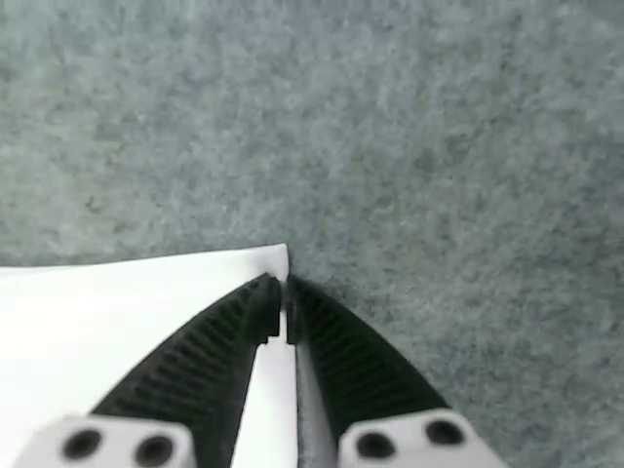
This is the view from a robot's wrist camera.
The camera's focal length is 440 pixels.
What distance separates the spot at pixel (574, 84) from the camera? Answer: About 101 millimetres from the camera.
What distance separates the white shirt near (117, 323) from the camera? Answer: About 124 millimetres from the camera.
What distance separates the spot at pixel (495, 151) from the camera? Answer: About 107 millimetres from the camera.
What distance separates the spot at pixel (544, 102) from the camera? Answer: About 103 millimetres from the camera.
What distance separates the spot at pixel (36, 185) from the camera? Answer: About 112 millimetres from the camera.
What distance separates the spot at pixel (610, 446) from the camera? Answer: About 134 millimetres from the camera.
